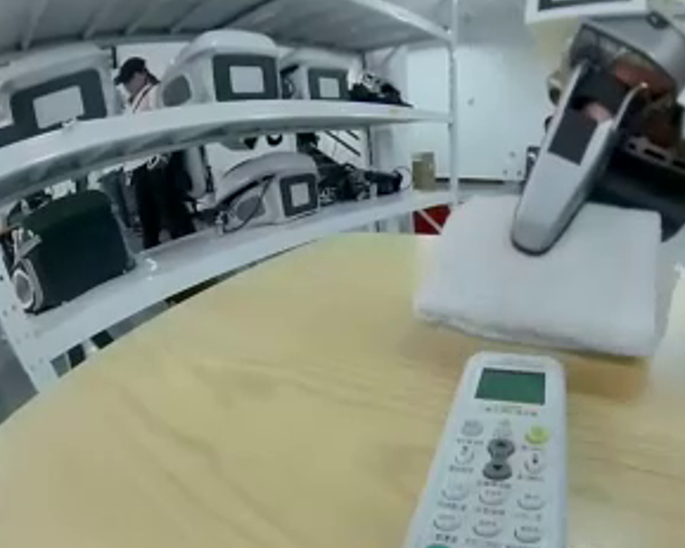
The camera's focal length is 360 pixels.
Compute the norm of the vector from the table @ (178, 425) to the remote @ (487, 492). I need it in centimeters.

about 18.4 cm

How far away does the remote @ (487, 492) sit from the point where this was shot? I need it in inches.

about 3.3 in

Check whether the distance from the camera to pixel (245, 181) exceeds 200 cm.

no

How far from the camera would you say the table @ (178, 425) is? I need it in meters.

about 0.203 m

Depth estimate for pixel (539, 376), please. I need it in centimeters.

about 13.4 cm

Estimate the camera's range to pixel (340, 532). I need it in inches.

about 4.4 in

